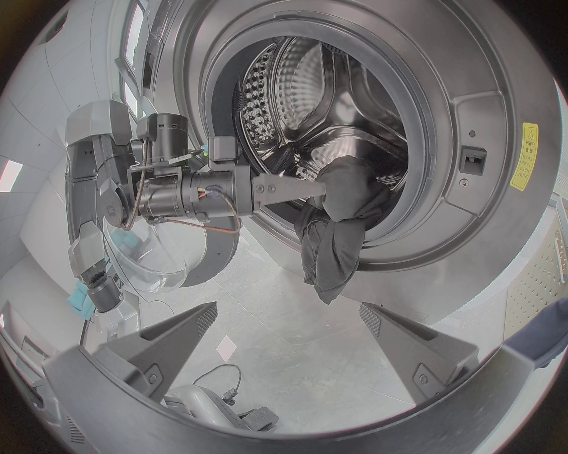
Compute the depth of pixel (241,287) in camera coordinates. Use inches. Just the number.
27.3
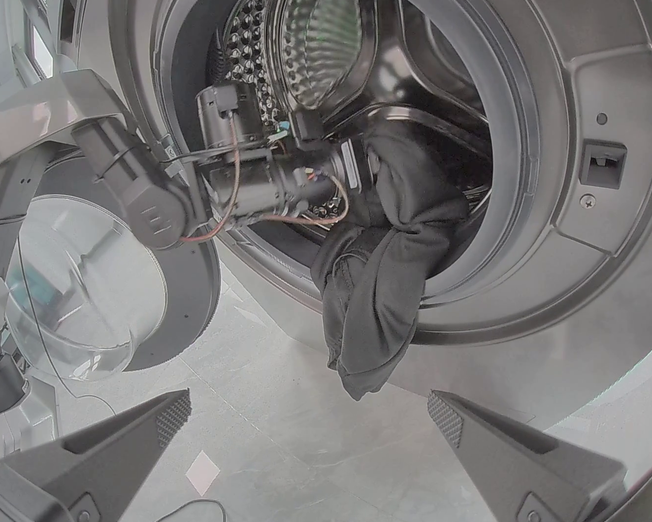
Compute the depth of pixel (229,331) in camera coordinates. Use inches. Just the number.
30.2
